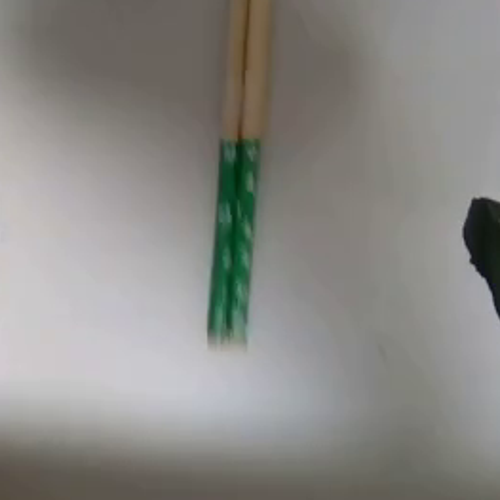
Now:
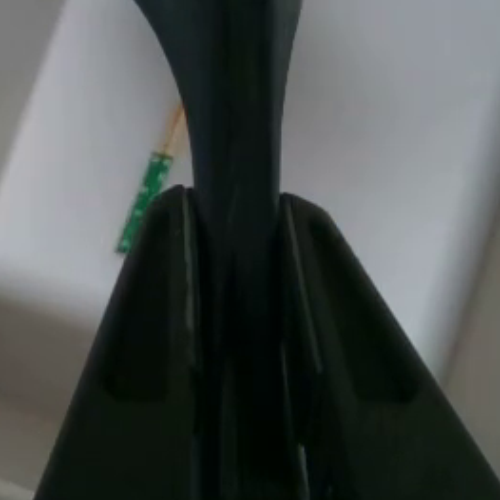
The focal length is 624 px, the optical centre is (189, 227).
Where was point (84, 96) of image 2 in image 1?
[53, 77]
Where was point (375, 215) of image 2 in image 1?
out of view
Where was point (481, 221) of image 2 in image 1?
out of view
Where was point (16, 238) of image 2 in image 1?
[27, 360]
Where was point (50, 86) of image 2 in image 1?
out of view
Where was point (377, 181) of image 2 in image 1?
out of view
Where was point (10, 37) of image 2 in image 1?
out of view
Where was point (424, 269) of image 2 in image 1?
out of view
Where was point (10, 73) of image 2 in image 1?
out of view
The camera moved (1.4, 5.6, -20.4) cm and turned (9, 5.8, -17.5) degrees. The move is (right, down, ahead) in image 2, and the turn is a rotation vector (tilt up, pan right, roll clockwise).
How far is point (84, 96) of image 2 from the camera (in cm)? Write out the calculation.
In image 1: (53, 77)
Lens distortion: small
With the camera's turn undone = (53, 77) rotated by (-9, -5.8, 17.5) degrees = (28, 131)
Parallax in x = 28 - 84 = -56 px
Pixels from centre = 28 - 189 = -161 px
Depth = (focal length * move right - pixels from centre * move ahead) / parallax = (624 * 1.4 - (-161) * (-20.4)) / (-56) = (873.6 - 3284.4) / (-56) = -2410.8 / (-56) = 43.1 cm
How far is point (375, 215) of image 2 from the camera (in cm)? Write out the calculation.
In image 1: out of view, so can't triangulate
Depth: about 42.2 cm
